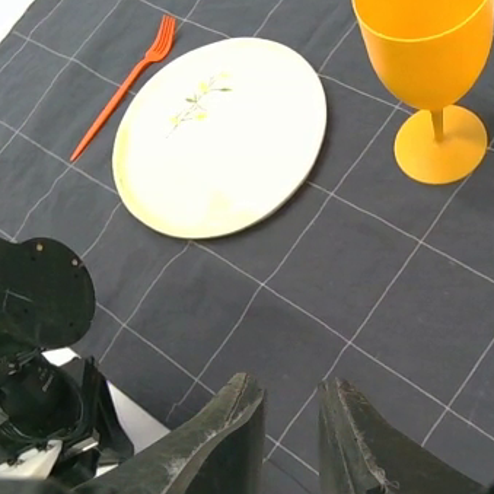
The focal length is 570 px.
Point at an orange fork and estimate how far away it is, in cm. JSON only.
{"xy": [159, 50], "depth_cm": 58.7}
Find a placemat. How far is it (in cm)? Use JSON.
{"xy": [483, 300], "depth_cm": 42.2}
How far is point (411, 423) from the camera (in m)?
0.410
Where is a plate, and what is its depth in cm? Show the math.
Pixel: (220, 136)
Opposite edges: (118, 189), (320, 88)
Apparent size = √((320 - 118)² + (189 - 88)²) = 226 px
Actual size ≈ 20.9 cm
Depth = focal length × actual size / apparent size = 570 × 20.9 / 226 = 52.7 cm
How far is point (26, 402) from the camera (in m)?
0.333
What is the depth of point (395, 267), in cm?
44.9
